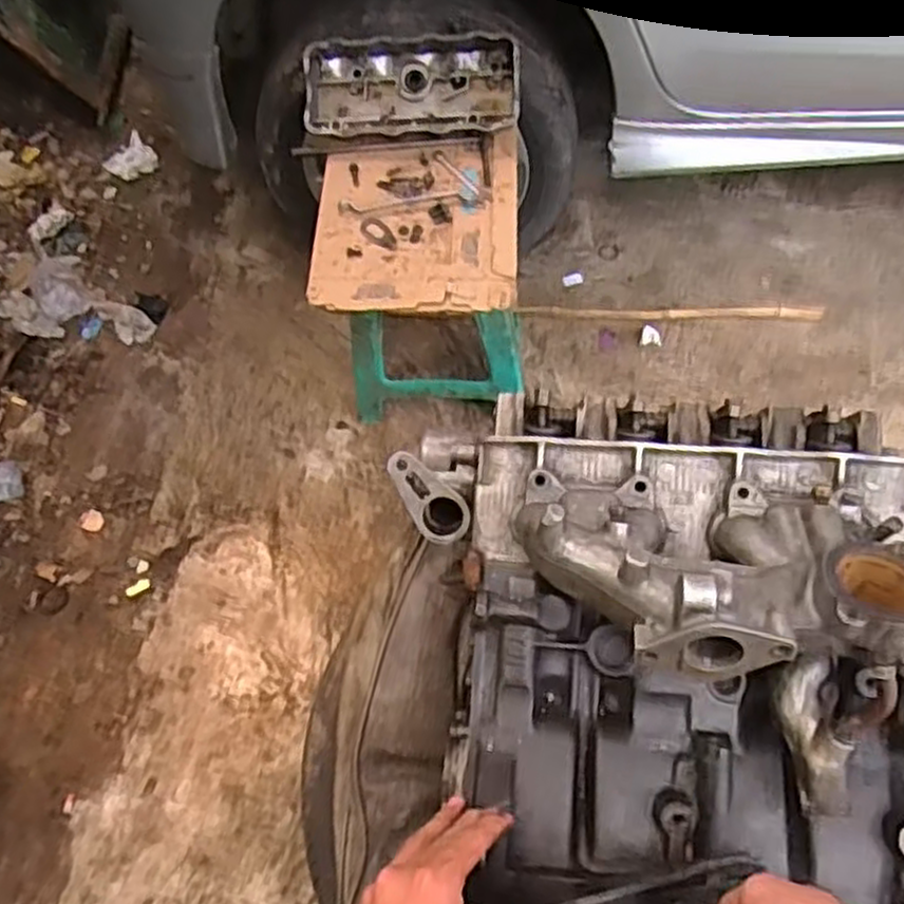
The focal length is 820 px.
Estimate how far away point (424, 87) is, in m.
1.23
